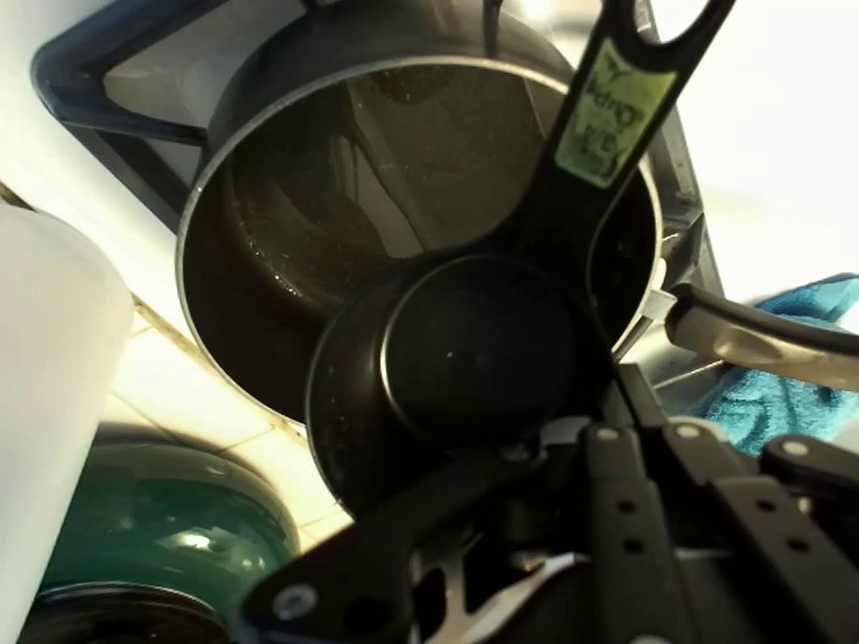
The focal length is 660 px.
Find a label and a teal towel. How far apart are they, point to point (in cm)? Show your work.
Label: pixel (625, 90), depth ≈ 13.2 cm
Teal towel: pixel (764, 405), depth ≈ 43.6 cm
Offset in the image plane ≈ 18.2 cm
Depth offset = 43.6 − 13.2 = 30.4 cm
Distance = √(offset in the image plane² + depth offset²) = √(18.2² + 30.4²) = 35.4 cm
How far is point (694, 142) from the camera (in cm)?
36.2
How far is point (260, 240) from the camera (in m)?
0.32
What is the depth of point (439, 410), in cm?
18.0
